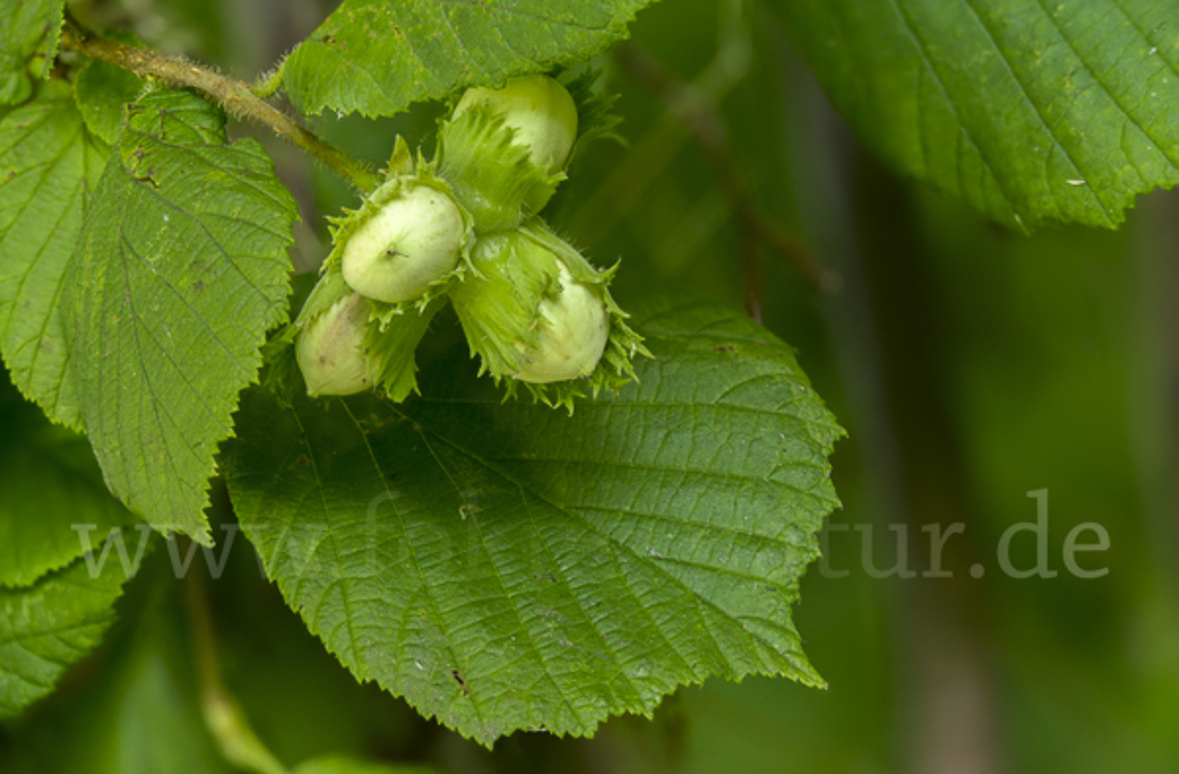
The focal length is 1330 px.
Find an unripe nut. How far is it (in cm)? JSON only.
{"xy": [403, 246], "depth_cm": 15.2}
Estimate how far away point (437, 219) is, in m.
0.154
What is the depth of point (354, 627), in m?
0.185
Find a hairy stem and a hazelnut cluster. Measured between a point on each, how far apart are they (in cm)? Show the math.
Hairy stem: at (223, 95), depth ≈ 17.1 cm
Hazelnut cluster: at (470, 260), depth ≈ 16.2 cm
Difference in the image plane ≈ 3.9 cm
Depth difference = 17.1 - 16.2 = 0.9 cm
Total distance = √(difference in the image plane² + depth difference²) = √(3.9² + 0.9²) = 4.0 cm
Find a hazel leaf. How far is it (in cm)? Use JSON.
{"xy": [551, 529], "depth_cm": 19.5}
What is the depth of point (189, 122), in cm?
17.5
